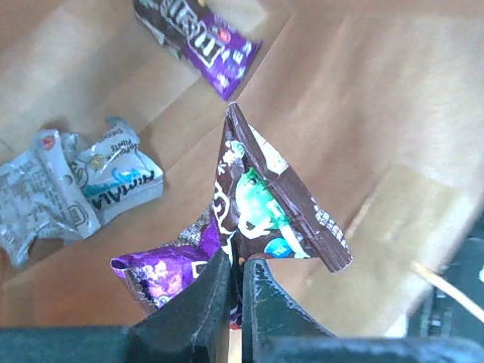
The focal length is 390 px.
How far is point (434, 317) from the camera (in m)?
0.310
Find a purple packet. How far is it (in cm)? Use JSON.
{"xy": [178, 17], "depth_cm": 31.8}
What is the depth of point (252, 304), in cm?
9.1
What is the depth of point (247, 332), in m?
0.074
